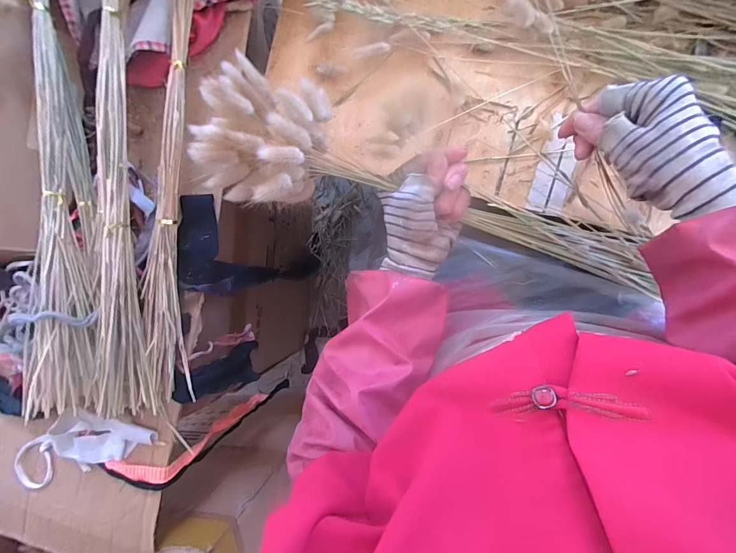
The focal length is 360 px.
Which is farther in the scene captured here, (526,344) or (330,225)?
(330,225)

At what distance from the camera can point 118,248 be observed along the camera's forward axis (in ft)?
1.102

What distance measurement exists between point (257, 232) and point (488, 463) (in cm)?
55.8

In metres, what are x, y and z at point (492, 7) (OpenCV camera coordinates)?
(0.128, -0.277, 0.372)

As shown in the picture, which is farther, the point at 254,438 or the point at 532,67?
the point at 254,438

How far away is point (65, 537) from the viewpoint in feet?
1.445

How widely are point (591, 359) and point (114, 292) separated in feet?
1.273

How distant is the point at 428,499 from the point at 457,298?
10.59 inches

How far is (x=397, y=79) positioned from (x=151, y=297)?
356 mm

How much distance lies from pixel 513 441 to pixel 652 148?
22.8cm

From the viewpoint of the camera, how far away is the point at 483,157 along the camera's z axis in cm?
39.8

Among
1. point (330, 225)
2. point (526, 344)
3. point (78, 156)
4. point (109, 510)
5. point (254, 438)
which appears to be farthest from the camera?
point (330, 225)

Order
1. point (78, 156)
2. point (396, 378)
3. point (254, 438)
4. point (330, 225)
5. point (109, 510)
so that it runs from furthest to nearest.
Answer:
1. point (330, 225)
2. point (254, 438)
3. point (109, 510)
4. point (78, 156)
5. point (396, 378)

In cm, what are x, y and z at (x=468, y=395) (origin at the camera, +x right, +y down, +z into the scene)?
(5.9, 7.1, 21.3)

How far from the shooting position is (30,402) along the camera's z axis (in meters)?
0.329

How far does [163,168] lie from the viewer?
0.361 metres

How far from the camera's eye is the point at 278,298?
944mm

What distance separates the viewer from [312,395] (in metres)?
0.333

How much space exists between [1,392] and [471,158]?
0.630 meters

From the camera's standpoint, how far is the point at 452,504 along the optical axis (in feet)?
0.574

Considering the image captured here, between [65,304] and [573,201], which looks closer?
[65,304]

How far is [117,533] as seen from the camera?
1.406 feet

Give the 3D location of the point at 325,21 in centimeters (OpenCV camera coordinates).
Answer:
(-4.7, -28.0, 39.7)
